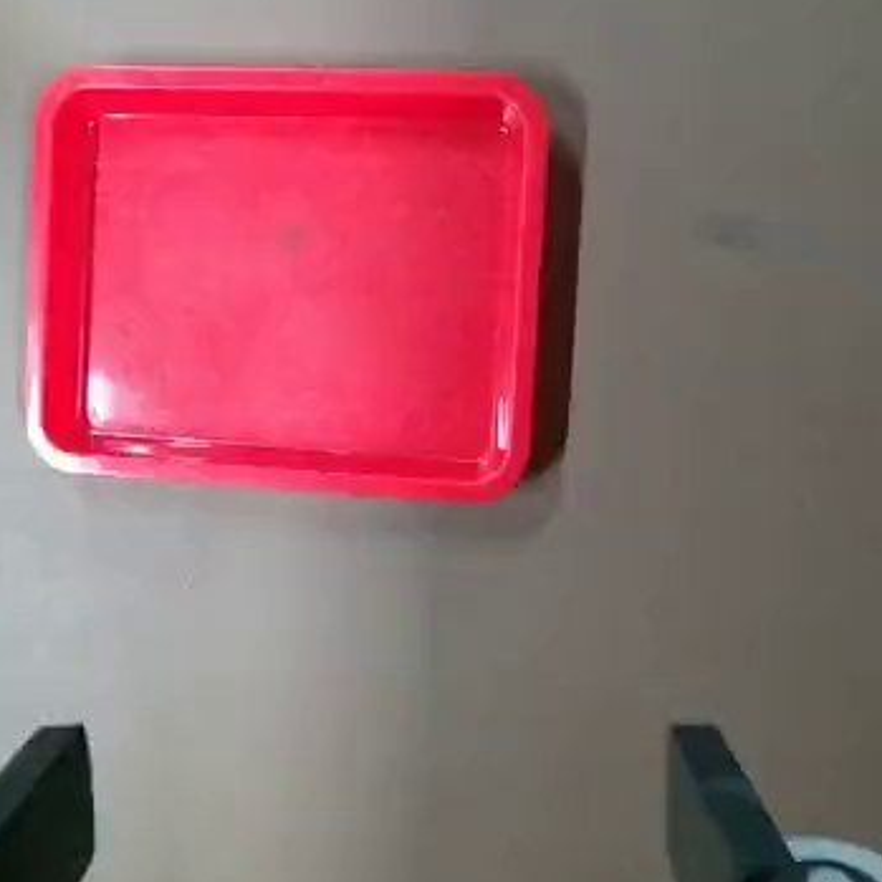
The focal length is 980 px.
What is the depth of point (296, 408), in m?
0.649
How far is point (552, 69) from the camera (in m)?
0.621
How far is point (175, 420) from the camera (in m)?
0.660
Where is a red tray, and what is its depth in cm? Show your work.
Pixel: (281, 261)
Edges: (29, 258), (536, 291)
Size in pixels = √((536 - 29)² + (291 - 258)²) = 508 px
Real size ≈ 33.1 cm
Distance from the camera = focal length × real size / size in pixels = 980 × 33.1 / 508 = 63.9 cm
